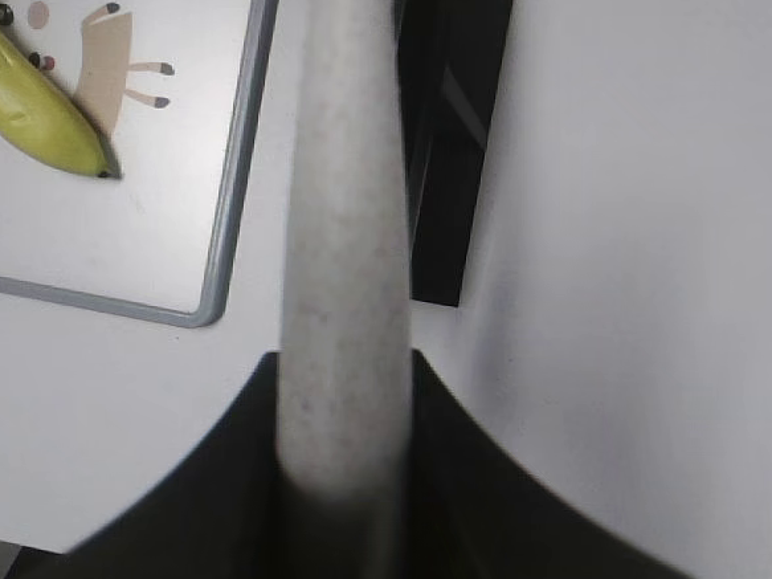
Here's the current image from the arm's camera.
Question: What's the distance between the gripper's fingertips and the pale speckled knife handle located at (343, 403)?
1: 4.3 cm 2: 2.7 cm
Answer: 1

